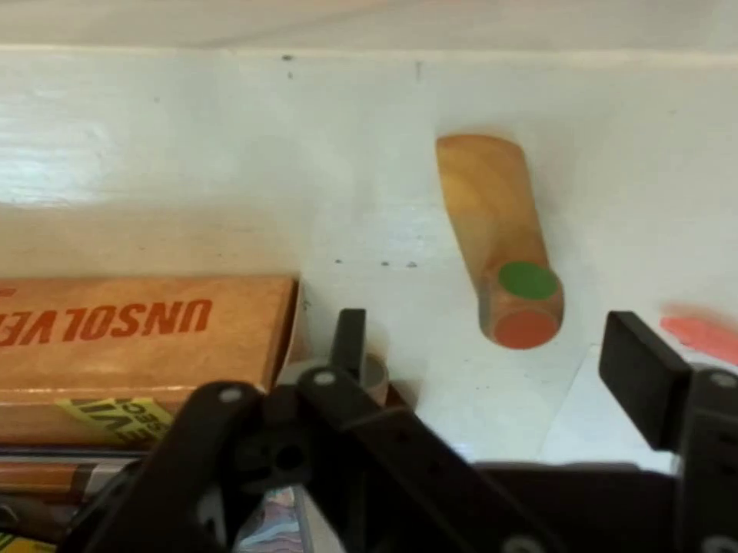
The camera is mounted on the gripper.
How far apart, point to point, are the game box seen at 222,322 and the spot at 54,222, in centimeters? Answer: Looks like 7 cm.
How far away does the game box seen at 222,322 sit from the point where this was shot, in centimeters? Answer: That's 18 cm.
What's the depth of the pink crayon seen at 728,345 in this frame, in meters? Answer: Approximately 0.20 m.
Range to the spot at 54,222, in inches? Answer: Somewhere near 7 in.
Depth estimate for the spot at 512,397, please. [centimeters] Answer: Looks like 24 cm.
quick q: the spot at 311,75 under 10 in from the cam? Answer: yes
